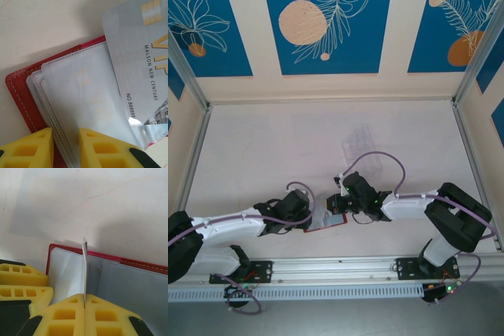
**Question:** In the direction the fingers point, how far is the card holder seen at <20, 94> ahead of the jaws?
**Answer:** 0.8 centimeters

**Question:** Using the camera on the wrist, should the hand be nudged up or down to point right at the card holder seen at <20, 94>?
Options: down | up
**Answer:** up

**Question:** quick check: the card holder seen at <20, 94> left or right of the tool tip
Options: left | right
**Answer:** left

